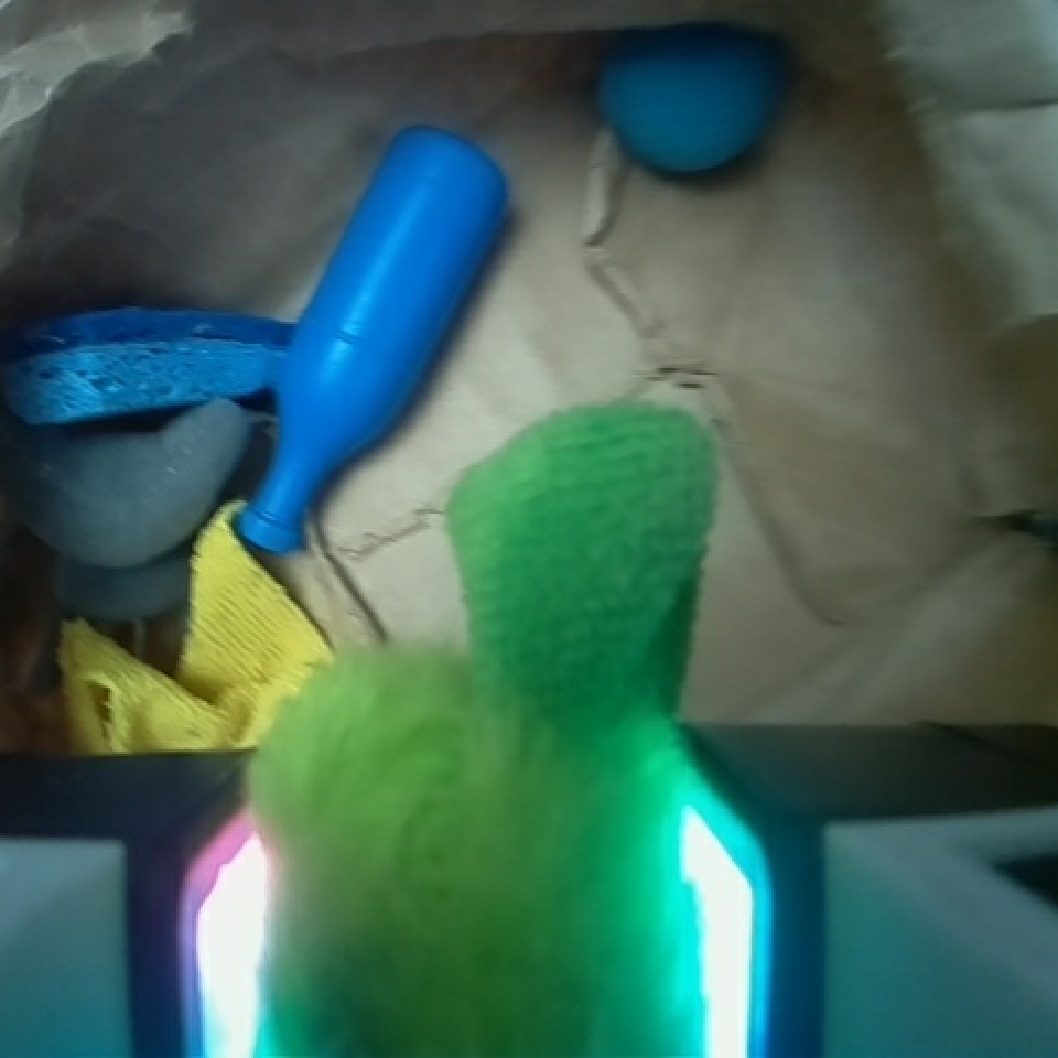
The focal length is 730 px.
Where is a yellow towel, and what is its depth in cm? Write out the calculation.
Pixel: (243, 640)
Opposite edges: (78, 745), (284, 594)
Span in pixels = sqrt((284 - 78)^2 + (745 - 594)^2) = 255 px
True span: about 6.0 cm
Distance from the camera = focal length * true span / span in pixels = 730 * 6.0 / 255 = 17.2 cm
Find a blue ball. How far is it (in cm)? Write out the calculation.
Pixel: (688, 93)
Opposite edges: (598, 100), (783, 100)
Span in pixels = 783 - 598 = 185 px
True span: about 4.3 cm
Distance from the camera = focal length * true span / span in pixels = 730 * 4.3 / 185 = 17.0 cm
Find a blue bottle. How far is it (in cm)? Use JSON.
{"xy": [375, 318], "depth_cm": 17.2}
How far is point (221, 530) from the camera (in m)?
0.177
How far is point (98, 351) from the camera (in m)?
0.144
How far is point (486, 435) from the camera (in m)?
0.193
